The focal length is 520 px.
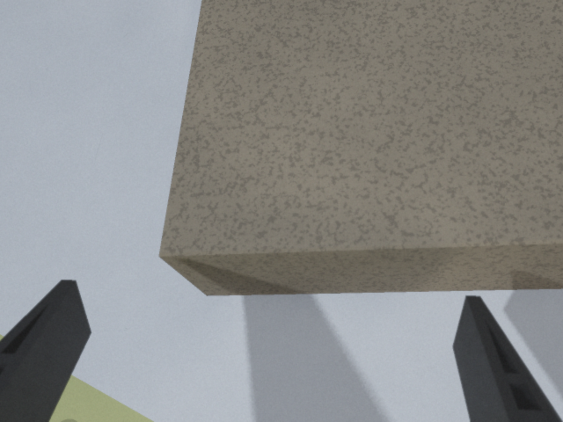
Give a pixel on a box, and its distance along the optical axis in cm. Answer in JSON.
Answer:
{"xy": [433, 147], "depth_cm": 14.9}

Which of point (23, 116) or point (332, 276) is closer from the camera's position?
point (332, 276)

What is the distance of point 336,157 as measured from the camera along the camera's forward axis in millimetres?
155

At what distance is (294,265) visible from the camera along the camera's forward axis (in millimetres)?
155

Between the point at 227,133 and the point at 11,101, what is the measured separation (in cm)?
14.6

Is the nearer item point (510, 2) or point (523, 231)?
point (523, 231)

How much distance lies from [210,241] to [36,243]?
0.338 ft

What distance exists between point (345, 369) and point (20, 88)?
0.206m

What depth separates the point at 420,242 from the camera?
138 mm

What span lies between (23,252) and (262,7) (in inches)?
5.37

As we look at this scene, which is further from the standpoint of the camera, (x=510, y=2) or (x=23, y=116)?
(x=23, y=116)

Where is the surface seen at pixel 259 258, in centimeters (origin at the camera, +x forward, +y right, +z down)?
(15.1, -0.6, 1.4)

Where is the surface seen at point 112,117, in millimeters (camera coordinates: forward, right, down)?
(239, -76, -42)

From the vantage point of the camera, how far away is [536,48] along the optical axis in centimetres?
15.6

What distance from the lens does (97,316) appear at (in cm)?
19.8

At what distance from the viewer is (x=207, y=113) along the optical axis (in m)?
0.173

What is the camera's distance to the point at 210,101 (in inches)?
6.89

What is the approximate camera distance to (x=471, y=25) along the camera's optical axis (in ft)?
0.543
